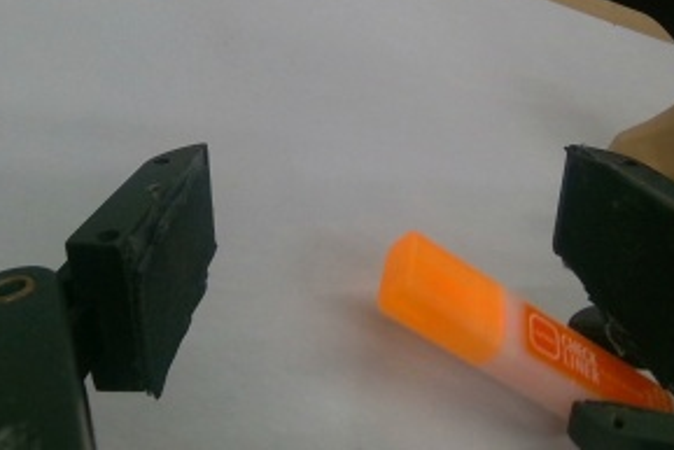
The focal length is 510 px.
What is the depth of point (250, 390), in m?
0.137
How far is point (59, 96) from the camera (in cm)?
16.7
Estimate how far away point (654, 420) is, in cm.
12.8
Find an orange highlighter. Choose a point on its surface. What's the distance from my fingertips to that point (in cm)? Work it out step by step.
Where the fingertips would meet: pixel (378, 179), depth ≈ 11.2 cm
Orange highlighter: pixel (441, 297), depth ≈ 14.2 cm
Forward = object depth - fingertip depth = 14.2 - 11.2 = 3.0 cm
Right of the fingertips ≈ 2.0 cm
Down from the fingertips ≈ 3.4 cm
Distance = sqrt(forward^2 + right^2 + down^2) = sqrt(3.0^2 + 2.0^2 + 3.4^2) = 5.0 cm
